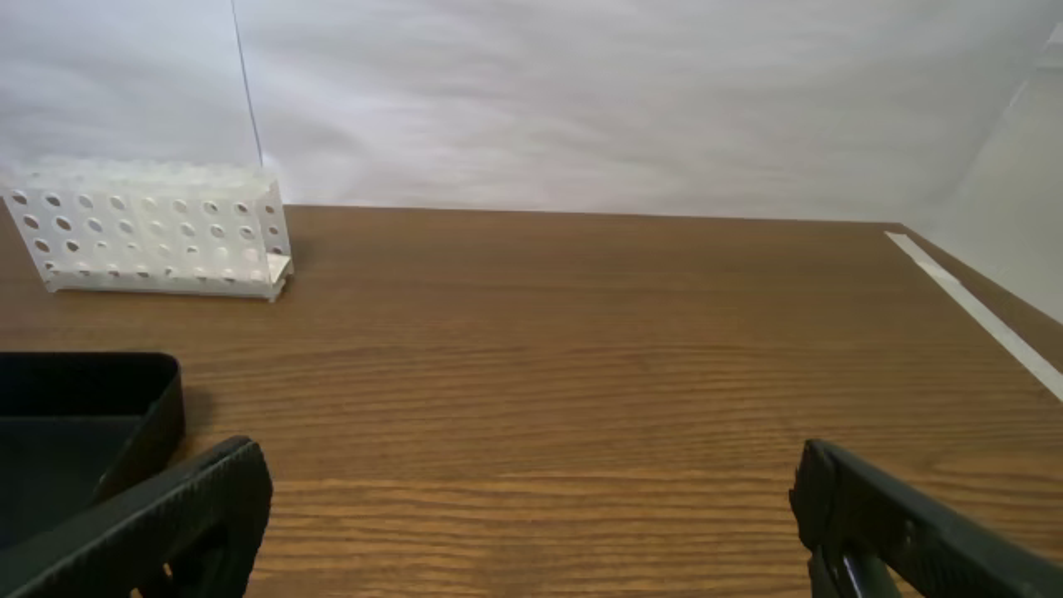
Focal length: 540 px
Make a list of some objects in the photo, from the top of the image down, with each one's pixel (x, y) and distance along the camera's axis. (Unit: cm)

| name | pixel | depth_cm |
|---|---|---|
| white perforated rack | [97, 225] | 40.6 |
| black plastic bin | [78, 431] | 30.7 |

